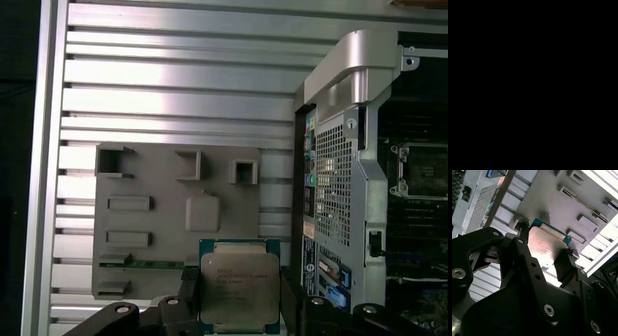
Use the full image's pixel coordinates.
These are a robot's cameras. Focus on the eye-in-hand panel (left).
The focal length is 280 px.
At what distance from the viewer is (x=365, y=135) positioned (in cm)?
23.1

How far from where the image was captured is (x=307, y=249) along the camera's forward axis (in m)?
0.362

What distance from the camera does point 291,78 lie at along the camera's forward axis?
0.387m

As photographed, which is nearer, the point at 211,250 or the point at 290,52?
the point at 211,250

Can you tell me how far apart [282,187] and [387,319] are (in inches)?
11.24

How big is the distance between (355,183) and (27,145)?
1357 millimetres

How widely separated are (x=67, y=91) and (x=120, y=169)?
0.132 metres

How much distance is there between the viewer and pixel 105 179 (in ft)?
1.214

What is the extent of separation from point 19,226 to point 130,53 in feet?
3.818

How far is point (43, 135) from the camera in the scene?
37.7 cm

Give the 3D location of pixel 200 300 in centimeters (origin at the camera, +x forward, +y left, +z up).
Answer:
(14.8, 1.2, -6.9)

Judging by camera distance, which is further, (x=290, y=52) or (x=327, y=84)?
(x=290, y=52)

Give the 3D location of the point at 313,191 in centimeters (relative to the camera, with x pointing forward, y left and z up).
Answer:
(33.0, -10.9, -2.4)

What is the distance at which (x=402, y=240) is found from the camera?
0.364m

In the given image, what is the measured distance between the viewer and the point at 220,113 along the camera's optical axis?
1.259 feet

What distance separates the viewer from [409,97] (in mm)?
357

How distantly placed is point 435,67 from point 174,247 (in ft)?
1.122

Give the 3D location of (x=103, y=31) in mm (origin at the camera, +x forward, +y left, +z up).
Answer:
(383, 166, 194)

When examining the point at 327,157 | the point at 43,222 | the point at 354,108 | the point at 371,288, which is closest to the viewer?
the point at 371,288

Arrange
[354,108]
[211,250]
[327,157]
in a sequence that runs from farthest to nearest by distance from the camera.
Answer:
1. [327,157]
2. [354,108]
3. [211,250]

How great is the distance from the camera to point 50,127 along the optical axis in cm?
38.0

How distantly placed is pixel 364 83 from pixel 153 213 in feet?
0.935

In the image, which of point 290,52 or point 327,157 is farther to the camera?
point 290,52
